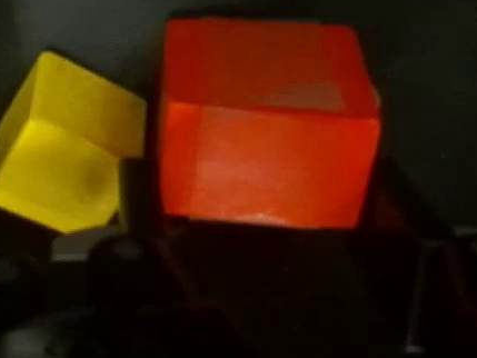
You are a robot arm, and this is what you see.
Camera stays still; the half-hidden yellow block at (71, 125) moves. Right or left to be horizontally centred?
right

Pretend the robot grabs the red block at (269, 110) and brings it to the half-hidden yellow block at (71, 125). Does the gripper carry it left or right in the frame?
left

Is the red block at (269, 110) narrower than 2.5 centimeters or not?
nope

